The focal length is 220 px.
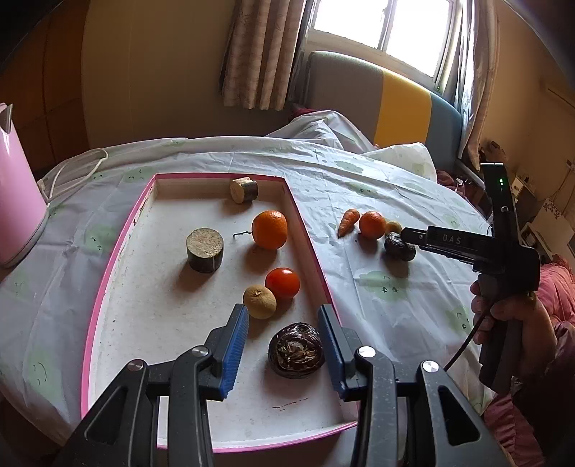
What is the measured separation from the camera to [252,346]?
0.519ft

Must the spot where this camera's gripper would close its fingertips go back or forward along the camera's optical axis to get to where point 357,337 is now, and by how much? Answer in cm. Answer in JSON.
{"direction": "back", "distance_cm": 4.4}

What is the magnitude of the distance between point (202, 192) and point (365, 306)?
0.245 m

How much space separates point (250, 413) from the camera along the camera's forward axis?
4.77 inches

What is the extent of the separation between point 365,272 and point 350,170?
0.273 meters

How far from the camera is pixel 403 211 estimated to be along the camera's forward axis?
35.7 cm

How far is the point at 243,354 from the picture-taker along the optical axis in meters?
0.153

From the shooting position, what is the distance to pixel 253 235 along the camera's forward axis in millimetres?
221

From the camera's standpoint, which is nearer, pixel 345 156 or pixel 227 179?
pixel 227 179

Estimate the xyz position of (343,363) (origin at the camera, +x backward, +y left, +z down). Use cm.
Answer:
(-7.2, -2.3, 4.2)

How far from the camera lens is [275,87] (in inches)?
33.00

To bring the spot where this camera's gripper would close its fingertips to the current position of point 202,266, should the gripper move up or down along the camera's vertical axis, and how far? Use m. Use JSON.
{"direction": "up", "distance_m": 0.020}

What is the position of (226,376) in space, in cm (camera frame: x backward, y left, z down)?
(-7.0, 2.1, 4.6)

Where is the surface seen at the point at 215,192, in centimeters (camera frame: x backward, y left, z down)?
(-28.3, 9.0, -7.9)

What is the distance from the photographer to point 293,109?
91.2 cm

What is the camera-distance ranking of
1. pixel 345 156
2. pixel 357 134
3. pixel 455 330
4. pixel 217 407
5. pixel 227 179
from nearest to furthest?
1. pixel 217 407
2. pixel 455 330
3. pixel 227 179
4. pixel 345 156
5. pixel 357 134

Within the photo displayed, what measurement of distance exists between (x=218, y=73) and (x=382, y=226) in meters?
1.184

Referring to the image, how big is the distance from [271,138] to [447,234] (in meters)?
0.391

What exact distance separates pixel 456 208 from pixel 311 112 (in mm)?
645

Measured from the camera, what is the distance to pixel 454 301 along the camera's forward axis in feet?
0.738

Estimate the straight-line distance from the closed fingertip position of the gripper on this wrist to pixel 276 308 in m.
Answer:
0.058

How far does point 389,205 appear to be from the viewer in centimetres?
35.9

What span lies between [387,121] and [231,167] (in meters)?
1.022

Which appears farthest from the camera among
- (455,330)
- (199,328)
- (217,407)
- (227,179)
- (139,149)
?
(139,149)

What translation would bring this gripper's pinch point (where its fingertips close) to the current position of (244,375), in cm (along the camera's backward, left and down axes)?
(-1.0, 2.7, 5.6)

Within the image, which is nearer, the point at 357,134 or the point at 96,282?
the point at 96,282
